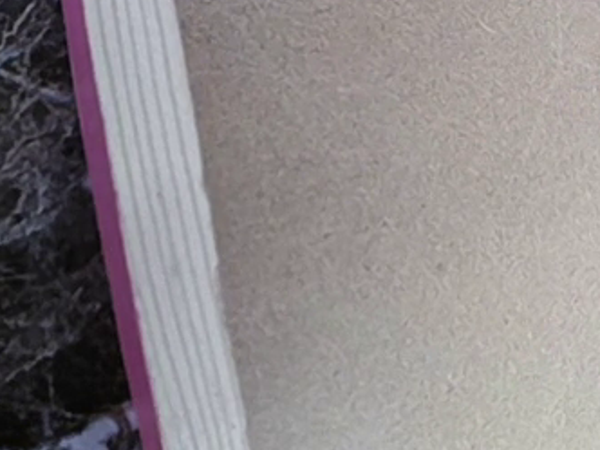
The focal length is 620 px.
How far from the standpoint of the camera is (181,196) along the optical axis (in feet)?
0.335

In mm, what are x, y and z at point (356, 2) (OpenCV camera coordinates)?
(13, -44, 120)

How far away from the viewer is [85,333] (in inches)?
4.06

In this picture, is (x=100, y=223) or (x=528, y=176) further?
(x=528, y=176)

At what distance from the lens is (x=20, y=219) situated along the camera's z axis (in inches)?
3.85

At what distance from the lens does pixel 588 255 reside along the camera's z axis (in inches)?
5.90

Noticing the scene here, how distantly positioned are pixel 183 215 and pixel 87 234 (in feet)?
0.058

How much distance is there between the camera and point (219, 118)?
0.108 m

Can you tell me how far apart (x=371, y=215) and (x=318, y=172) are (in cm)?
1.4

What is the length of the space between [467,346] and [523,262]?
0.95 inches

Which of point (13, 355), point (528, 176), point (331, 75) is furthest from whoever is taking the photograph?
point (528, 176)

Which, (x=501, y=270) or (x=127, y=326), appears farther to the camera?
(x=501, y=270)

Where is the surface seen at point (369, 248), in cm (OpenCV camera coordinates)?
(1.4, 0.5, 12.2)

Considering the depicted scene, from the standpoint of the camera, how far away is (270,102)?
11.2cm

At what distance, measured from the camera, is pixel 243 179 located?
11.0 centimetres

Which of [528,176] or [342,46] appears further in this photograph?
[528,176]

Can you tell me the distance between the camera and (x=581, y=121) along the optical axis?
5.84 inches

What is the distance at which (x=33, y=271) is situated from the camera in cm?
9.9

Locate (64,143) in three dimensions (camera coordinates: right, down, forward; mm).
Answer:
(-40, -14, 101)

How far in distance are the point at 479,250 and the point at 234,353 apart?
0.059m

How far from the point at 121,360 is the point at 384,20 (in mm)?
84

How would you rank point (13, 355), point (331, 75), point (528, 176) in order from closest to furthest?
point (13, 355), point (331, 75), point (528, 176)

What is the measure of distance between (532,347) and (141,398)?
0.093 metres
